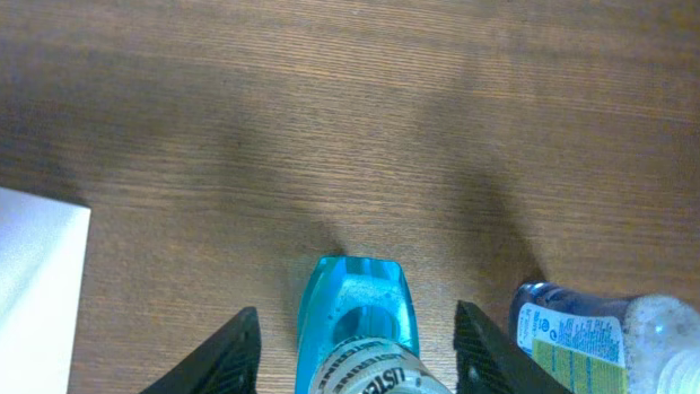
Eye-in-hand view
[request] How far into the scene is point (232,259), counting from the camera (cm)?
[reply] 23.4 centimetres
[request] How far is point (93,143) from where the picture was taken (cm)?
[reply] 23.2 centimetres
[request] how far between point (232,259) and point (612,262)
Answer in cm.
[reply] 27.4 centimetres
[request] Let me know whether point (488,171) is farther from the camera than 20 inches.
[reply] no
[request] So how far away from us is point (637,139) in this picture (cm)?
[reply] 29.5 centimetres
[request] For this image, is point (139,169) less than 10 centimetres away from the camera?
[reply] no
